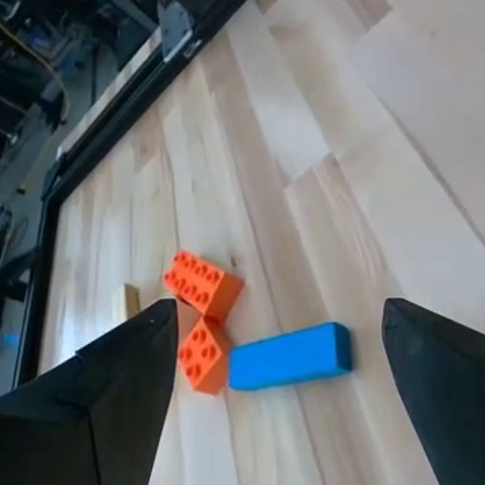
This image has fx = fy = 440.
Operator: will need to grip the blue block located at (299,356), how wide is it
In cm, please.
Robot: around 2.6 centimeters
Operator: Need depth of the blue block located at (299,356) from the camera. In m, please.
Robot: around 0.234 meters
